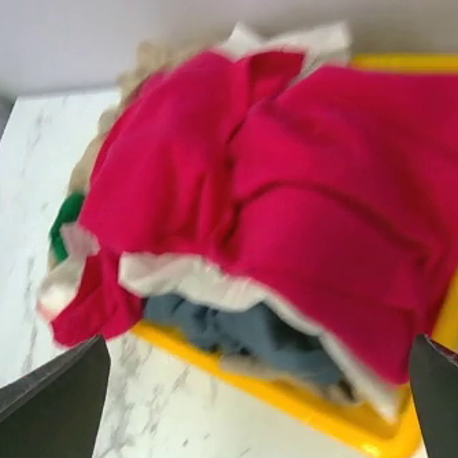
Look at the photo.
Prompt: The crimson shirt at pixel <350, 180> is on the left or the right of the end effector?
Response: Right

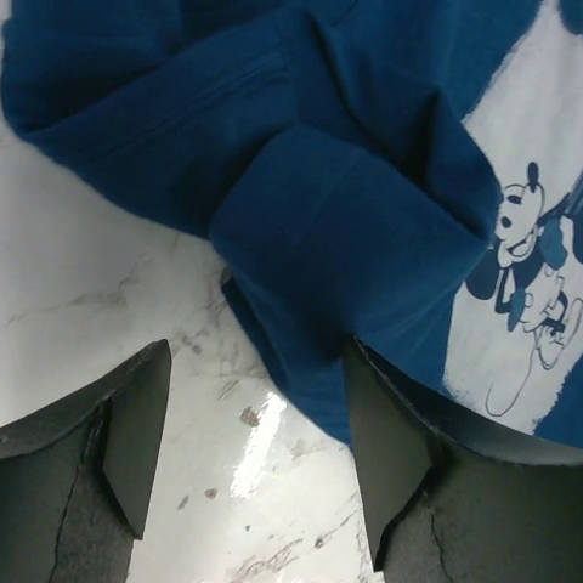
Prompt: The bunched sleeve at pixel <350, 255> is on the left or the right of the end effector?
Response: Right

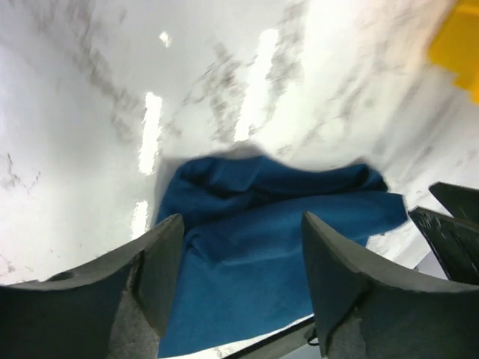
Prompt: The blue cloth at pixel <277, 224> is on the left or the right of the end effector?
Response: Right

